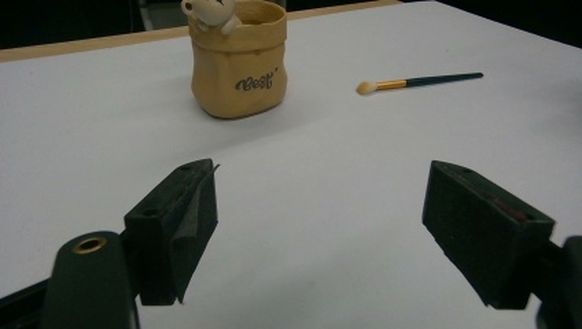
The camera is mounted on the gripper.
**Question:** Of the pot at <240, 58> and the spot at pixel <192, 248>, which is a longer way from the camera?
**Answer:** The pot at <240, 58>.

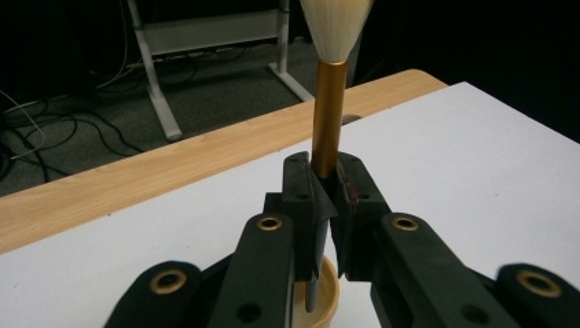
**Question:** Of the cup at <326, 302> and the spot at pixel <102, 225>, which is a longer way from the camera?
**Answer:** The spot at pixel <102, 225>.

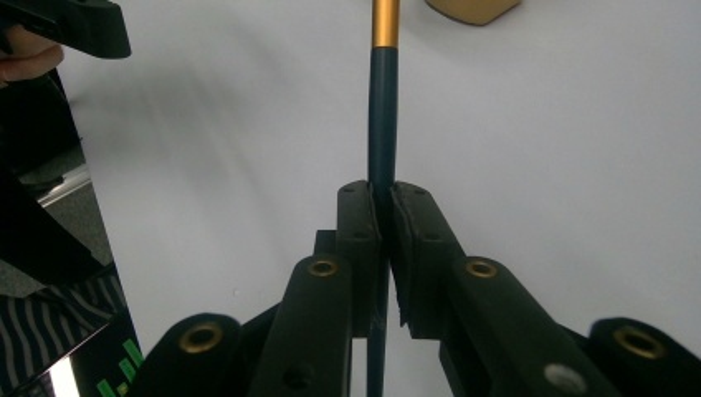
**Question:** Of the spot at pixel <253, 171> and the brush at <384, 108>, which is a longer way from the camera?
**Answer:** The spot at pixel <253, 171>.

